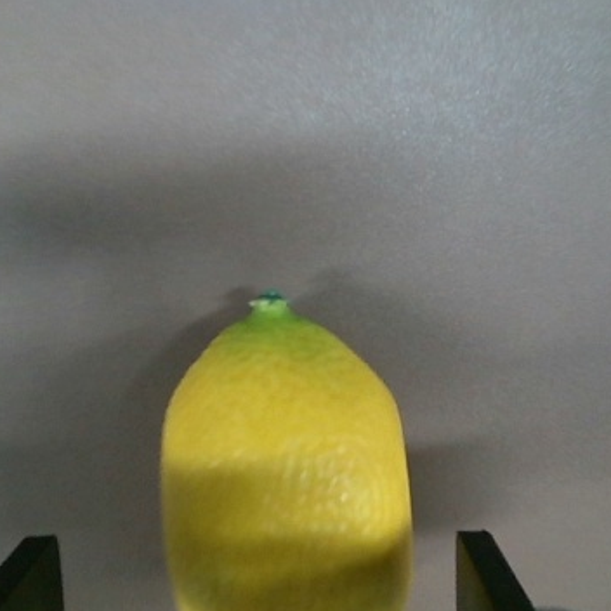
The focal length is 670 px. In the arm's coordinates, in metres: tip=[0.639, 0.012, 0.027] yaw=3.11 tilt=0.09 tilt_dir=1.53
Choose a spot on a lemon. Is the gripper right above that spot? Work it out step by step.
Lemon: pixel (289, 497)
Going straight down, the gripper lands at: (260, 542)
Offset right in the picture ≈ 0.007 m
Offset up in the picture ≈ 0.025 m
Picture right, in the arm's axes = (cos(yaw), sin(yaw)) = (cos(3.11), sin(3.11)) = (-1.000, 0.032)
Picture up, in the arm's axes = (-sin(yaw), cos(yaw)) = (-0.032, -1.000)
Move = offset right × picture right + offset up × picture up = 0.007 × (-1.000, 0.032) + 0.025 × (-0.032, -1.000) = (-0.008, -0.025) m
Target = tip + move = (0.639, 0.012) + (-0.008, -0.025) = (0.631, -0.013) m
Distance to move = √((-0.008)² + (-0.025)²) = 0.026 m
Lined up (within 0.02 m)? 0.026 ≥ 0.02, so no
